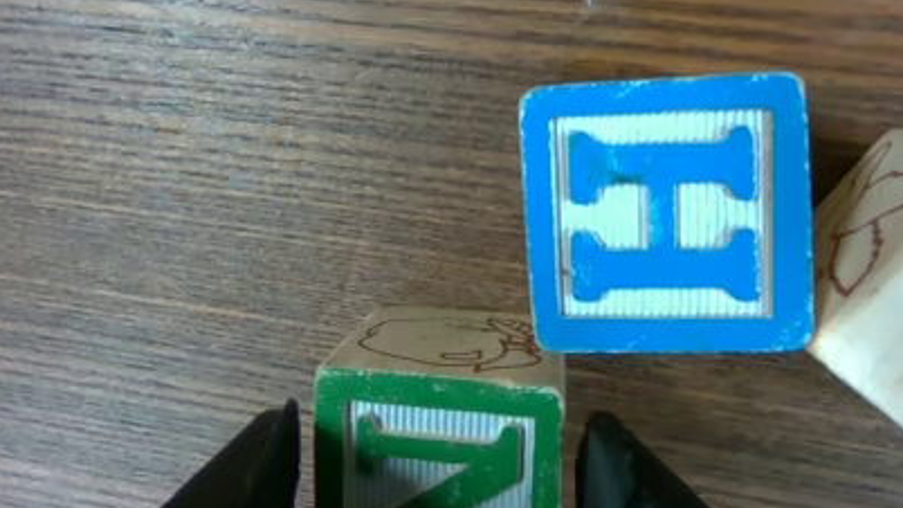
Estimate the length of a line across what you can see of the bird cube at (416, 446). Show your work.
Real size ~ 2.7 cm
Endpoints: (315, 446), (560, 446)
Size in the image = 560 - 315 = 245 px
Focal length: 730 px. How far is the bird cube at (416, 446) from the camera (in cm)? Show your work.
Distance = focal length * real size / size in the image = 730 * 2.7 / 245 = 8.0 cm
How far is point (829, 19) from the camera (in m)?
0.102
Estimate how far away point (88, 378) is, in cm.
12.7
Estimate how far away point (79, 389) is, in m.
0.128
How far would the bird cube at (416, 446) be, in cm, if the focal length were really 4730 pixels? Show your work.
Distance = focal length * real size / size in the image = 4730 * 2.7 / 245 = 52.1 cm
